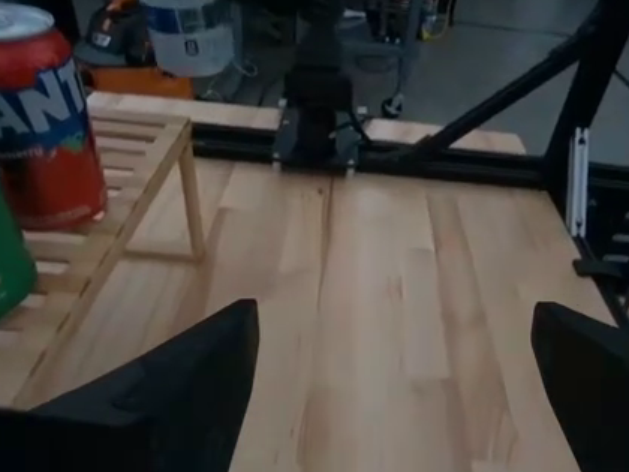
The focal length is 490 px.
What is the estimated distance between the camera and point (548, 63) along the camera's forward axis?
61.3 cm

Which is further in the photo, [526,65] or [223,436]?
[526,65]

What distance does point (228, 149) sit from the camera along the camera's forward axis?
2.429ft

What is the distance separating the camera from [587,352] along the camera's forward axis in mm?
82

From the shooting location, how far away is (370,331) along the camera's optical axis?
0.493 meters

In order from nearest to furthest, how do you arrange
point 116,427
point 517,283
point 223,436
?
point 116,427, point 223,436, point 517,283

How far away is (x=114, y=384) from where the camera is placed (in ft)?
0.225

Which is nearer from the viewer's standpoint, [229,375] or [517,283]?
[229,375]

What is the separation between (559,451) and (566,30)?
5.150 metres

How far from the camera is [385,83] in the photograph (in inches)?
130.84

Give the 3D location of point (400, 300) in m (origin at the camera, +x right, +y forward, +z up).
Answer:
(0.096, 0.529, -0.071)

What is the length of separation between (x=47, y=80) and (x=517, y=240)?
21.60 inches

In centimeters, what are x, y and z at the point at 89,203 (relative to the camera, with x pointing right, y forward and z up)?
(-14.3, 32.5, 2.1)

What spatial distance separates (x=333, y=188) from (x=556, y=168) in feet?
1.114

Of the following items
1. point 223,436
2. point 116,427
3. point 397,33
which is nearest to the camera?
point 116,427

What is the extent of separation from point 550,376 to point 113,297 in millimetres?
491

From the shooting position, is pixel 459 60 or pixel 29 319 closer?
pixel 29 319

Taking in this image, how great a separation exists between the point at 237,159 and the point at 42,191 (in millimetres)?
451

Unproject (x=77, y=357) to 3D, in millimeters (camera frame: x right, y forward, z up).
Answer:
(-212, 456, -110)

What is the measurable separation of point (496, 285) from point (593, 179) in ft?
1.032

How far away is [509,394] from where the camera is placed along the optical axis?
0.437 m

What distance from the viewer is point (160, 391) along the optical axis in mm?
66

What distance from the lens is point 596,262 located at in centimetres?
58.1
